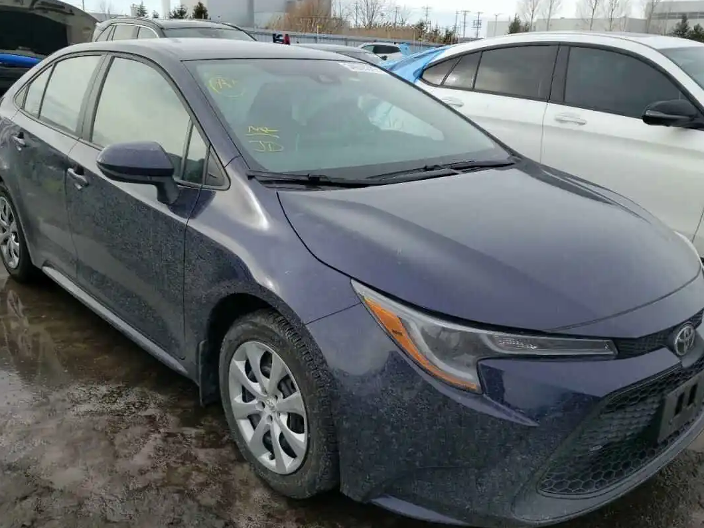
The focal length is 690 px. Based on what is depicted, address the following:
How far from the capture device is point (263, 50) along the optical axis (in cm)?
338

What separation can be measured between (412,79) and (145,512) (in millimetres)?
4762

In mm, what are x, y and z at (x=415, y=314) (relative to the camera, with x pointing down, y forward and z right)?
(146, 1980, 183)

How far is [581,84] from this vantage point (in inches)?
194

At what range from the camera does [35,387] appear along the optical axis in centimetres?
326

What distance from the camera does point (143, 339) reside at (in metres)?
3.06

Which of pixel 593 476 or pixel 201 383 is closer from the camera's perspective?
pixel 593 476

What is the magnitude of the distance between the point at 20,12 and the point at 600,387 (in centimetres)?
739

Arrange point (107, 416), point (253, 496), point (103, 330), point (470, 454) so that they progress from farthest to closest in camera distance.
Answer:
point (103, 330), point (107, 416), point (253, 496), point (470, 454)

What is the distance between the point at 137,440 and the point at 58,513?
19.5 inches

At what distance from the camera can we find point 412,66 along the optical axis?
640 cm

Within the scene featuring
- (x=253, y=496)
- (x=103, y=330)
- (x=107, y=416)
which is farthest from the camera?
(x=103, y=330)

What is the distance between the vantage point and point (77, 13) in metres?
7.56

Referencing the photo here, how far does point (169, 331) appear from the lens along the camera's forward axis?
285cm

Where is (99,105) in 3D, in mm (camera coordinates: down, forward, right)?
(-769, 3379, -1229)

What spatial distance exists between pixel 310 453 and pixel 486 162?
60.7 inches

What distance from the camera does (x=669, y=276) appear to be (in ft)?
7.54

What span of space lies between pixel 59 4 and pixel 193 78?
543 cm

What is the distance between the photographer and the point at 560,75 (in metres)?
5.06

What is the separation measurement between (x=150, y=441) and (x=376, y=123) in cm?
169

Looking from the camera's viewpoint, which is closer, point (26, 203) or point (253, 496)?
point (253, 496)

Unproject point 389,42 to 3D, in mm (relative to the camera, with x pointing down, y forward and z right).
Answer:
(-8765, 27534, 1473)
